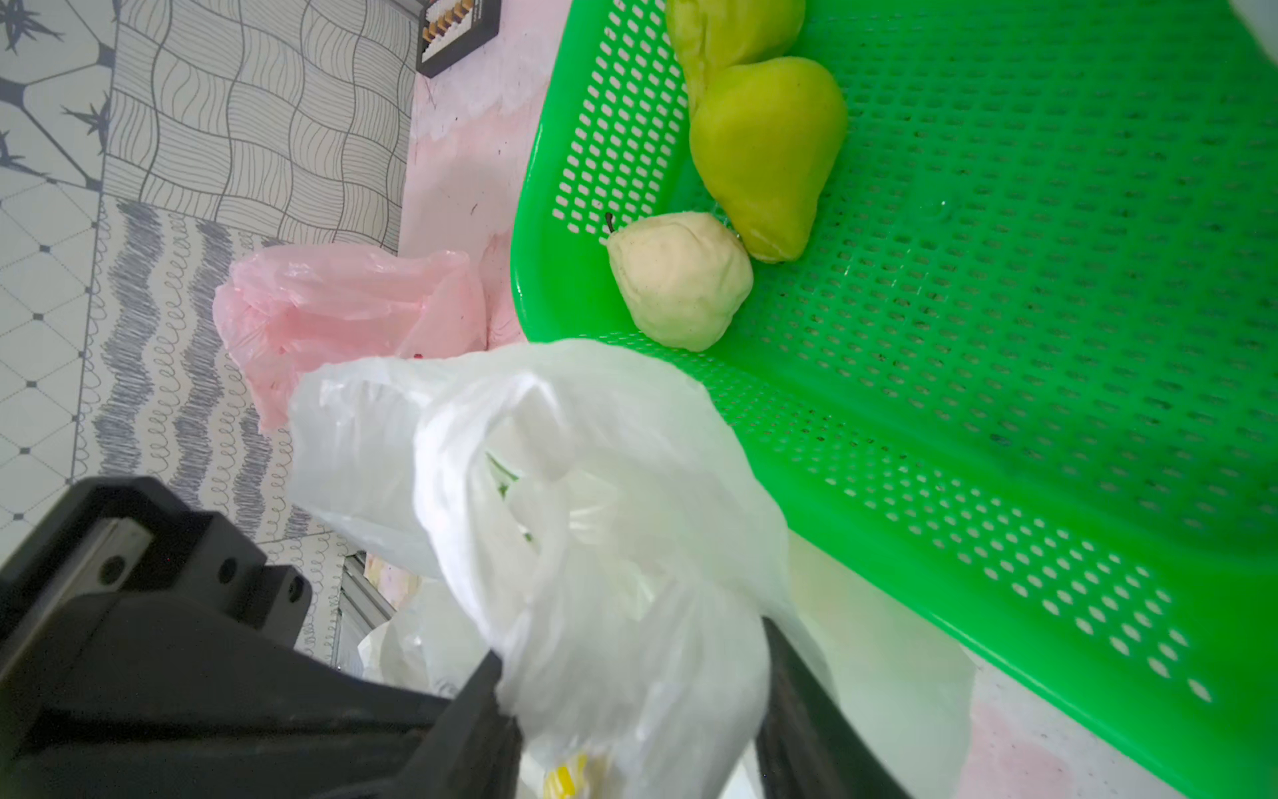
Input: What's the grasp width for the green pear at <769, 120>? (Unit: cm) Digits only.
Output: 7.1
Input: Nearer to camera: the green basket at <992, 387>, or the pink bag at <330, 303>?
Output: green basket
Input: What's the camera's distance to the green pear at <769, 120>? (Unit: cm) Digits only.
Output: 20.0
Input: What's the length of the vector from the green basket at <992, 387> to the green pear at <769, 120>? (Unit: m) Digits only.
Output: 0.148
